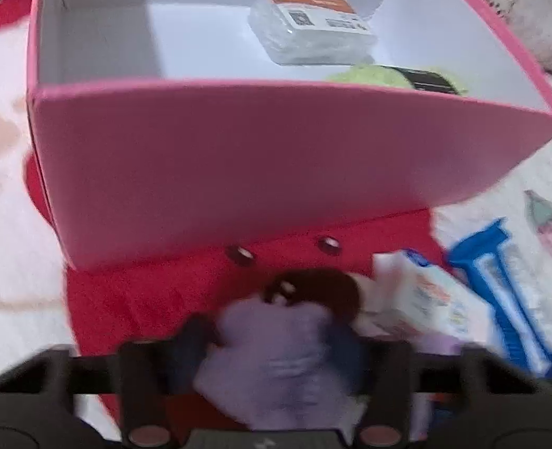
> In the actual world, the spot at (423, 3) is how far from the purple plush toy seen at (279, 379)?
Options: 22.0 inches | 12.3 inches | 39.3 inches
12.3 inches
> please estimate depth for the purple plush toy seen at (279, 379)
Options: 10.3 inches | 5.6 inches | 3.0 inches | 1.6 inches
5.6 inches
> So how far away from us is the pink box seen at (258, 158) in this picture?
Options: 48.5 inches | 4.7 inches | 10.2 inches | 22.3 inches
4.7 inches
